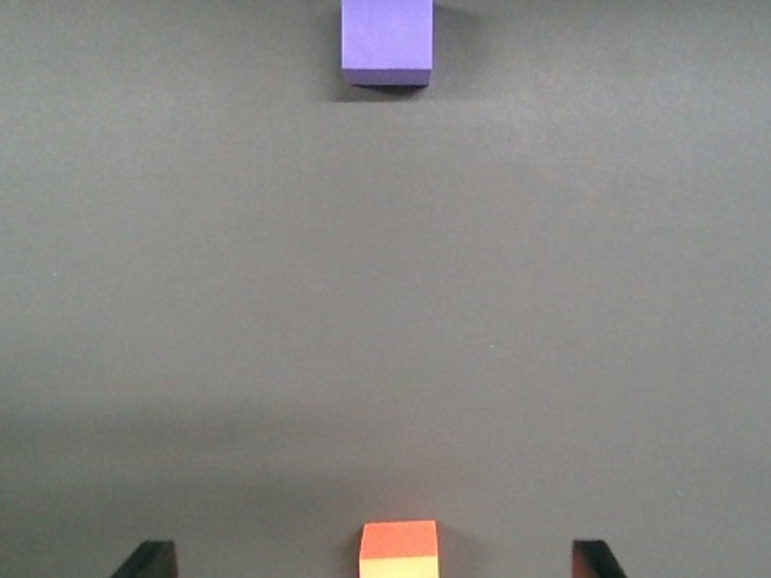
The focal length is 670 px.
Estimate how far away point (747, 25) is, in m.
0.50
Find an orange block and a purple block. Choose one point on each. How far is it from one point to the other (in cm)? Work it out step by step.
Orange block: at (398, 554), depth ≈ 52.2 cm
Purple block: at (388, 7), depth ≈ 44.4 cm
Difference across the image ≈ 38.9 cm
Depth difference = 52.2 - 44.4 = 7.8 cm
Distance = √(difference across the image² + depth difference²) = √(38.9² + 7.8²) = 39.7 cm
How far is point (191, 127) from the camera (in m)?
0.52
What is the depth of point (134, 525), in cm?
57.0
